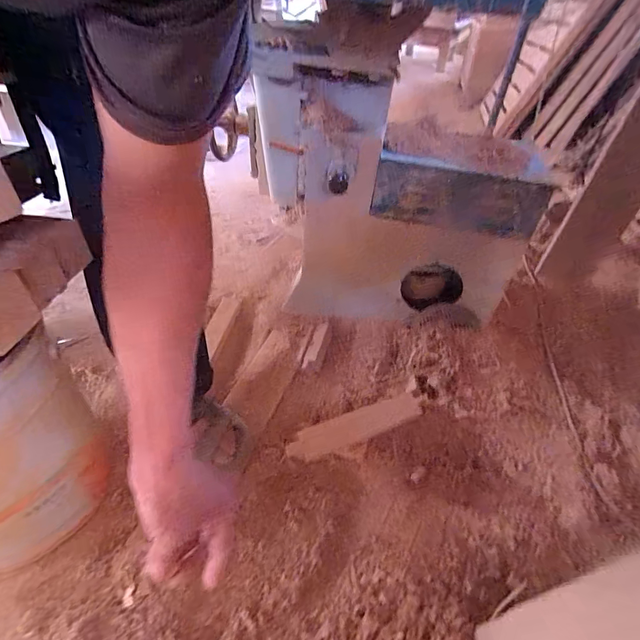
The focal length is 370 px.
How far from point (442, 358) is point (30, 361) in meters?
0.770

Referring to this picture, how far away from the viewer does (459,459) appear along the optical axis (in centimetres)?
76.8

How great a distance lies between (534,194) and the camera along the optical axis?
2.556 feet

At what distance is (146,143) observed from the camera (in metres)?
0.267

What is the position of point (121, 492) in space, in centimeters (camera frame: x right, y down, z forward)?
(-36.1, 31.4, 68.2)

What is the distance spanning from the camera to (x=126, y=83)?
0.722 feet

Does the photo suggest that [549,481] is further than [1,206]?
Yes

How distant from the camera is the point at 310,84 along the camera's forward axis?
2.323ft

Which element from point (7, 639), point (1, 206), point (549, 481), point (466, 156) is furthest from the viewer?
point (466, 156)

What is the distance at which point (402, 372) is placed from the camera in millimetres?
869

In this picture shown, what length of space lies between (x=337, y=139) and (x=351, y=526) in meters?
0.729

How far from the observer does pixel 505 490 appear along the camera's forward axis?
2.415ft

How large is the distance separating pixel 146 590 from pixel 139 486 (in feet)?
1.162

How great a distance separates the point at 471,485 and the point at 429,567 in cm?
18.8

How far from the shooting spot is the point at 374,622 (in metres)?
0.560

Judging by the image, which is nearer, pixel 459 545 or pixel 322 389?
pixel 459 545

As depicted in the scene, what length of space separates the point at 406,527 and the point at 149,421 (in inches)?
21.43

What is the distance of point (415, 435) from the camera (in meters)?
0.788

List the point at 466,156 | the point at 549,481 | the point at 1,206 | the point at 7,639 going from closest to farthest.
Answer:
the point at 1,206 → the point at 7,639 → the point at 549,481 → the point at 466,156

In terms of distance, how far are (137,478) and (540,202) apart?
0.856 m

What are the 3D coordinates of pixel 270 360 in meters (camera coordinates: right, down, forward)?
(-0.124, 0.100, 0.930)

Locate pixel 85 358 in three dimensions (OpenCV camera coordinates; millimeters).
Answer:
(-555, 91, 885)
